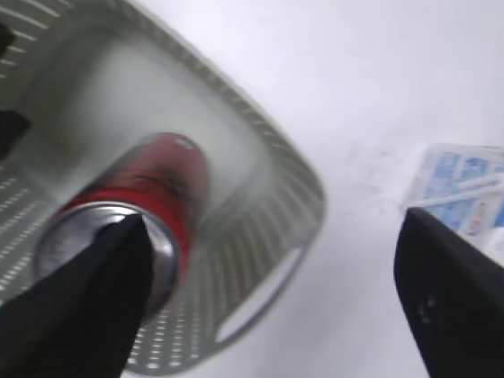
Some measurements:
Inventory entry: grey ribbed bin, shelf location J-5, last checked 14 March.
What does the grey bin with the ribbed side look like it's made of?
Probably plastic
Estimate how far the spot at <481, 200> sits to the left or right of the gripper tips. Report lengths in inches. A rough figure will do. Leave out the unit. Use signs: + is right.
+5
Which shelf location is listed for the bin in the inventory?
Shelf J-5
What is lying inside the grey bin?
A red cylinder with a pale, ringed end is lying in the grey bin.
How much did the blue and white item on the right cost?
I can't tell its price from the photo.
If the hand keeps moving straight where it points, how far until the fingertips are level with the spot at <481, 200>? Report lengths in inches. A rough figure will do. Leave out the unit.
4
